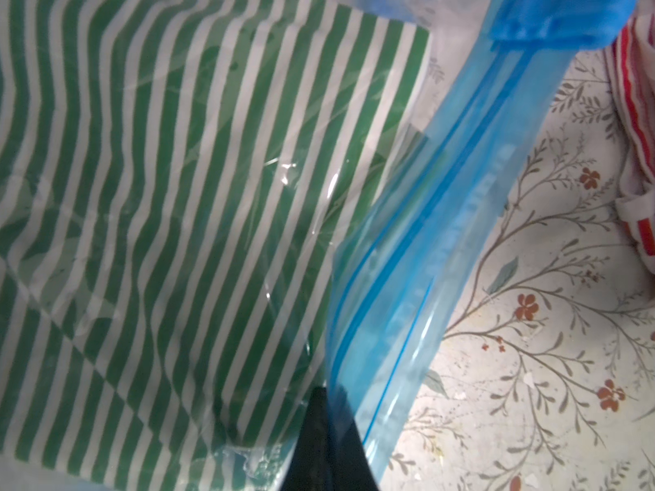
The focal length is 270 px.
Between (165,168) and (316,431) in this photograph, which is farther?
(165,168)

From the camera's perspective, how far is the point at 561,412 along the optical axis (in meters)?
0.163

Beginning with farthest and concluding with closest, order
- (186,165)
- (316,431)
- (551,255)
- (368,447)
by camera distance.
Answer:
(551,255) → (368,447) → (186,165) → (316,431)

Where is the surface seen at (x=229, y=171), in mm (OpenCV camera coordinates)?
(-40, -28, 113)

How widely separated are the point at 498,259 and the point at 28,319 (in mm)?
230

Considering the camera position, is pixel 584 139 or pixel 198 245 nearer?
pixel 198 245

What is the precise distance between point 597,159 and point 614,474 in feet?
0.596

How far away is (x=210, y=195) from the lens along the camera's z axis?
4.48 inches

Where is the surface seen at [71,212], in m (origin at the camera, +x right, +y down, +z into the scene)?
(-0.106, -0.013, 0.113)

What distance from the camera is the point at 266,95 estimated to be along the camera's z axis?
0.362 ft

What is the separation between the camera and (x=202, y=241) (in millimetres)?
117

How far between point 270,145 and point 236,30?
0.142ft

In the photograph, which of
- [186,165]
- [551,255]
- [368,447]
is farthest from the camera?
[551,255]

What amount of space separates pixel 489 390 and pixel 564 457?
61 mm

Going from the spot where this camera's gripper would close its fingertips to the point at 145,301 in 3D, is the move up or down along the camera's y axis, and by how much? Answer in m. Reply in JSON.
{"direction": "up", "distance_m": 0.028}

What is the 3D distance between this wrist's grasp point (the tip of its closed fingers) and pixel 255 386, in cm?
5.2

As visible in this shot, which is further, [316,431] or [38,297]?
[38,297]

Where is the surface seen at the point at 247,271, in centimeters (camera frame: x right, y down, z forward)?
(-3.5, 1.1, 12.1)

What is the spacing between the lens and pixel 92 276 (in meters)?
0.115

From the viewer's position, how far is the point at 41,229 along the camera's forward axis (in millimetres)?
112

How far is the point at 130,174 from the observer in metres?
0.112

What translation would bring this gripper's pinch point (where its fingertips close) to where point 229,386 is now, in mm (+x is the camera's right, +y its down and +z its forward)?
(-45, 12, 33)

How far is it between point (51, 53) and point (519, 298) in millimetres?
251

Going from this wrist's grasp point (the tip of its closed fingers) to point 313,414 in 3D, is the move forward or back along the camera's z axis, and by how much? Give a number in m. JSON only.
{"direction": "back", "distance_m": 0.017}

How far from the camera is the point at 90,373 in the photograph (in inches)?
4.63

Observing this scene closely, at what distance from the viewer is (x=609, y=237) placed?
176mm
